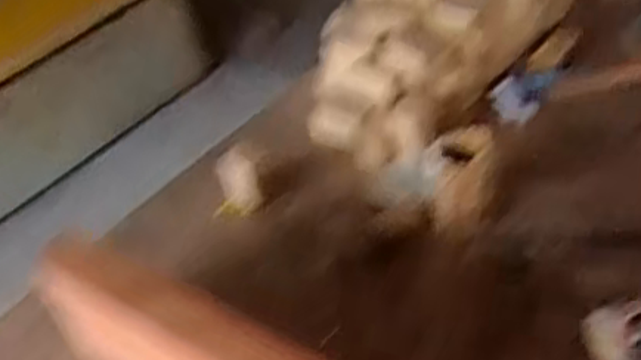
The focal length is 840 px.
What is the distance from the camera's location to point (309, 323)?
34.71 inches

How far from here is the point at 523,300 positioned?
0.801 m

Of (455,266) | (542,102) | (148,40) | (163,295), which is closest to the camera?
(163,295)

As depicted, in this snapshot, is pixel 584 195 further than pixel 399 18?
No

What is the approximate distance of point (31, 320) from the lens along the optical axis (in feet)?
2.711

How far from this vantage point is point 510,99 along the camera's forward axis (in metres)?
0.959

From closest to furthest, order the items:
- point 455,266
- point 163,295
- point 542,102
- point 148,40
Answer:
point 163,295 < point 455,266 < point 542,102 < point 148,40

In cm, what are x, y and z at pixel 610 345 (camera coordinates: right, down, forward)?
(21.5, 12.3, 60.7)

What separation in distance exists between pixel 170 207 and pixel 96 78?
42.50 inches

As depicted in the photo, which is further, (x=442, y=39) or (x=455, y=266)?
(x=442, y=39)

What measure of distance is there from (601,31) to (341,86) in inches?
14.11

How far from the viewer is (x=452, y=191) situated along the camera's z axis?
0.847 metres

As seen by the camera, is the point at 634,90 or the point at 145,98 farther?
the point at 145,98

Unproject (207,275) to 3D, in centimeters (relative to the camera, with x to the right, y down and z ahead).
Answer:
(-11.6, 9.9, 89.4)

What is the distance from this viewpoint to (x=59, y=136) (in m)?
1.994

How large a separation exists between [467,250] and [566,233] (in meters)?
0.103

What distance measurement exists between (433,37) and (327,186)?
0.232 meters

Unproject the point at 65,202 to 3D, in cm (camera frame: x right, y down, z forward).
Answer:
(-61.4, 5.6, 212.2)

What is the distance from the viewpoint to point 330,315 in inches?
34.40

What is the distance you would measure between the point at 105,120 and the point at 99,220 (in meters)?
0.271

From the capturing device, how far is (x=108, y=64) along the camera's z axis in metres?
1.879

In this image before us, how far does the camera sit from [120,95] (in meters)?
1.941

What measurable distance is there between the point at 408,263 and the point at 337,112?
22.1cm
